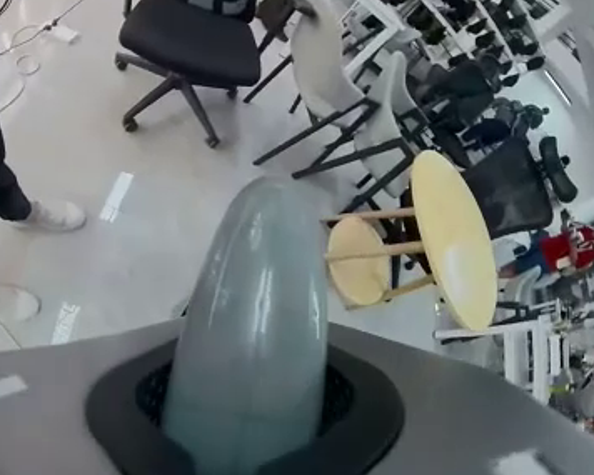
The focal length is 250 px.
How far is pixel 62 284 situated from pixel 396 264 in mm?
1636

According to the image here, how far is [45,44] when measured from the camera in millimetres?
596

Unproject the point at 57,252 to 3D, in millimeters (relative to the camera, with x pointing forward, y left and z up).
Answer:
(623, 784, -87)

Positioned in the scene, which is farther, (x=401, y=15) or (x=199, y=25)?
(x=401, y=15)

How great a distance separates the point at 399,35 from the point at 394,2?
647 millimetres

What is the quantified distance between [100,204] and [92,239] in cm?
13.4

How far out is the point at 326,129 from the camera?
1.636 meters

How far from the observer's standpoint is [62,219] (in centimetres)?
61.6

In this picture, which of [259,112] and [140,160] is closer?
[140,160]

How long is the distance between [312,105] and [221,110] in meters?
0.529

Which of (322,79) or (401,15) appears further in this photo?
(401,15)

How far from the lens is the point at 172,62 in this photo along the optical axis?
57.4 cm

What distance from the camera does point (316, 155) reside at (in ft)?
4.915

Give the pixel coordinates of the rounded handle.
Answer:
[247,289]

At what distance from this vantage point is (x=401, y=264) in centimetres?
175.0

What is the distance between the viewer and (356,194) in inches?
64.32

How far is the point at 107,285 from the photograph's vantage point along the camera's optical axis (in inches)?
28.05

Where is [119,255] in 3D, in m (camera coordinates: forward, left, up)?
(0.754, 0.613, -0.086)
